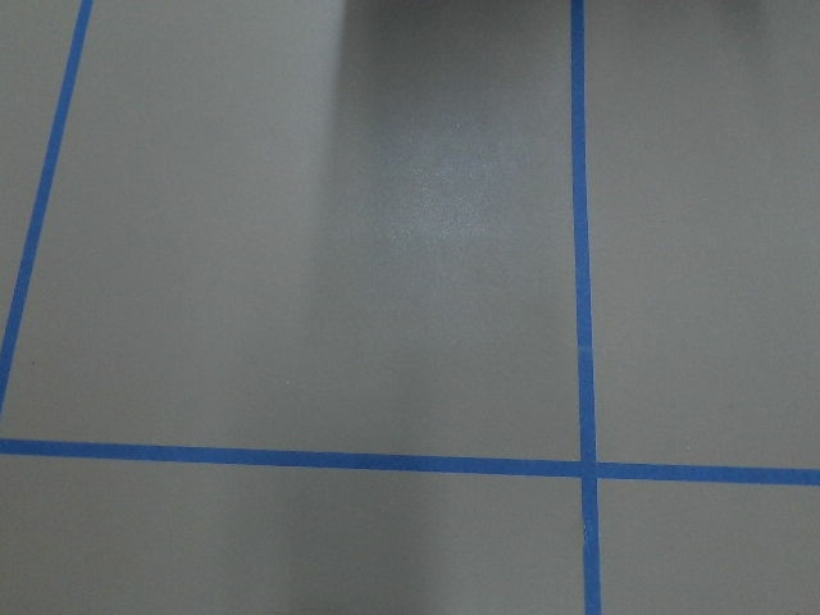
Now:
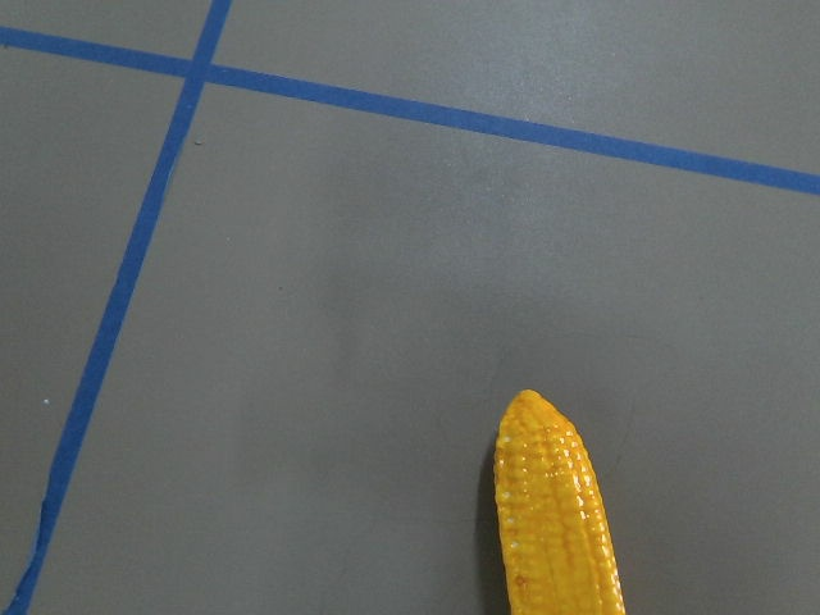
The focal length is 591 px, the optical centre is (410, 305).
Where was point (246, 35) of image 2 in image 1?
[20, 409]
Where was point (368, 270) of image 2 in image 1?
[122, 587]
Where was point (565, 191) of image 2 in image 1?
[260, 499]
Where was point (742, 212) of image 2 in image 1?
[388, 493]
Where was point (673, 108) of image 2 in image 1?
[334, 417]
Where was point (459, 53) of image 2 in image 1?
[177, 398]
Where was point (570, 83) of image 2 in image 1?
[259, 410]
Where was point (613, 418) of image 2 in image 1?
out of view
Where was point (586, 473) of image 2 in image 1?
out of view
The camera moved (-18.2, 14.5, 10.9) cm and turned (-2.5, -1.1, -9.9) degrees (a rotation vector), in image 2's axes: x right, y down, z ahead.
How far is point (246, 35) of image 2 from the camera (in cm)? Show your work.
In image 1: (20, 409)
Lens distortion: small
Without the rotation = (20, 409) rotated by (2.5, 1.1, 9.9) degrees = (28, 315)
Shift in y = 315 - 35 = 280 px
Pixels from centre = 315 - 305 = 10 px
Depth = (focal length × move down - pixels from centre × move ahead) / shift = (591 × 14.5 - 10 × 10.9) / 280 = (8569.5 - 109) / 280 = 8460.5 / 280 = 30.2 cm
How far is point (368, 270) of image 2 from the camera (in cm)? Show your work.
In image 1: (122, 587)
Lens distortion: small
Without the rotation = (122, 587) rotated by (2.5, 1.1, 9.9) degrees = (100, 503)
Shift in x = 100 - 368 = -268 px
Pixels from centre = 100 - 410 = -310 px
Depth = (focal length × move right - pixels from centre × move ahead) / shift = (591 × (-18.2) - (-310) × 10.9) / (-268) = (-10756.2 - (-3379)) / (-268) = -7377.2 / (-268) = 27.5 cm
